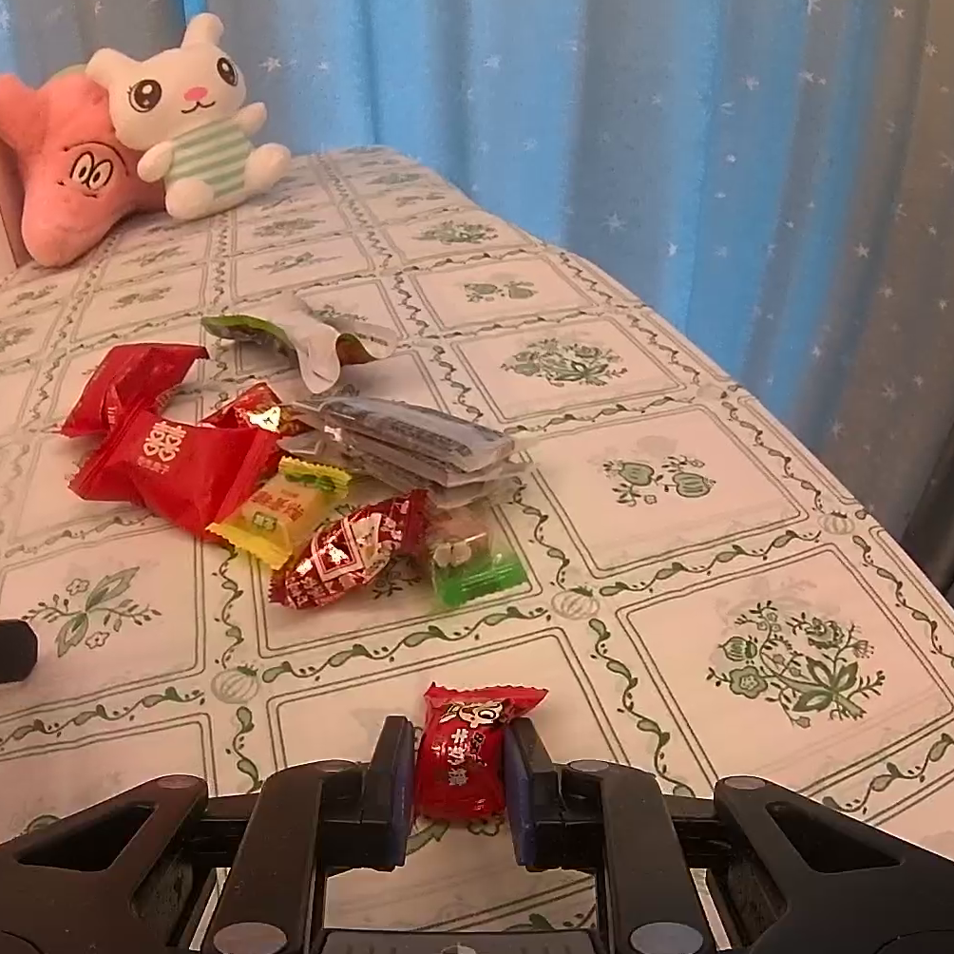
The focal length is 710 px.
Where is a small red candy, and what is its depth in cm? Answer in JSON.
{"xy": [469, 750], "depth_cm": 13.6}
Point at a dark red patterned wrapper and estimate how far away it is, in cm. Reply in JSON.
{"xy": [355, 550], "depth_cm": 20.5}
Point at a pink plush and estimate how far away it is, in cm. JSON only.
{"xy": [70, 184], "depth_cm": 47.0}
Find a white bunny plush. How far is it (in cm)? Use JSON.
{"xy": [189, 123], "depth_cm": 46.4}
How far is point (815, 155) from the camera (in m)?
0.75
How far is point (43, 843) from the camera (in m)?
0.07
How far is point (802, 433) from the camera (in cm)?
107.5
